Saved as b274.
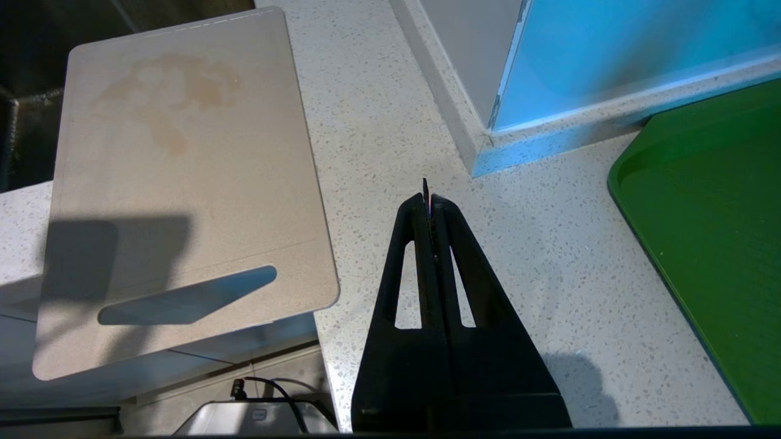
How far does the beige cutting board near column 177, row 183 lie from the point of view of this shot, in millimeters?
382 mm.
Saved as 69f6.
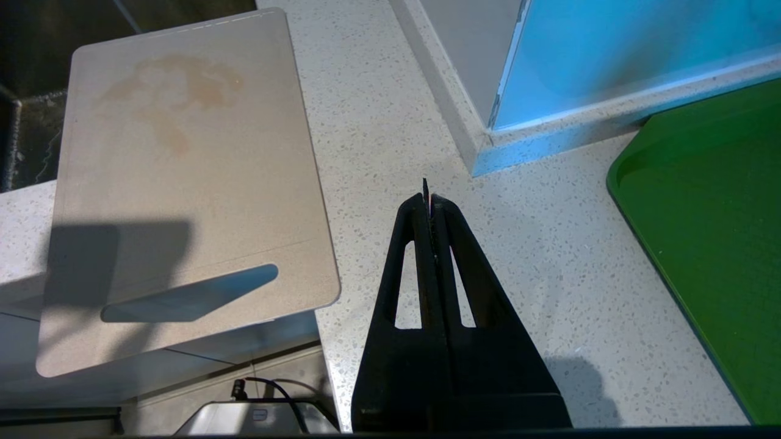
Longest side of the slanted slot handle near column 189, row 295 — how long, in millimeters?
134 mm.
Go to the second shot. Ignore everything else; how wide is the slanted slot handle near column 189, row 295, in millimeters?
32 mm.
